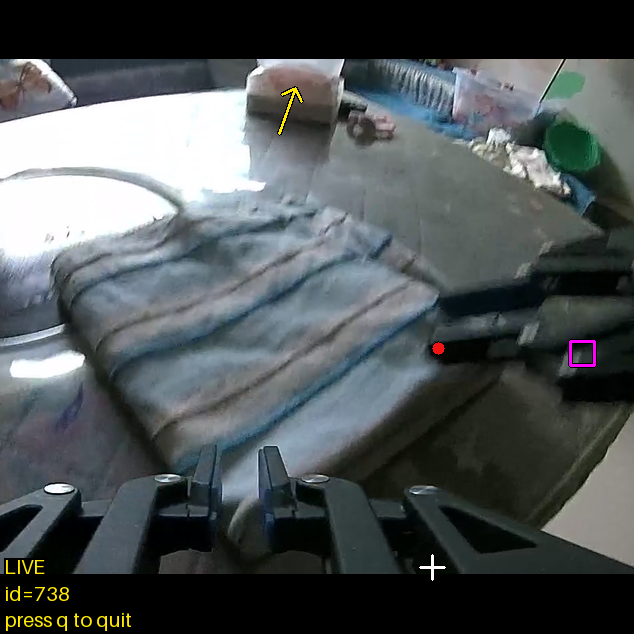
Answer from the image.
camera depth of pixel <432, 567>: 7.7 centimetres
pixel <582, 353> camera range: 17.0 centimetres
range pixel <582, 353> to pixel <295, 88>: 56.1 centimetres
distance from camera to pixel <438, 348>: 22.4 centimetres
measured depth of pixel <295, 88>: 61.7 centimetres
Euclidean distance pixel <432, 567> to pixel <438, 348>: 15.3 centimetres
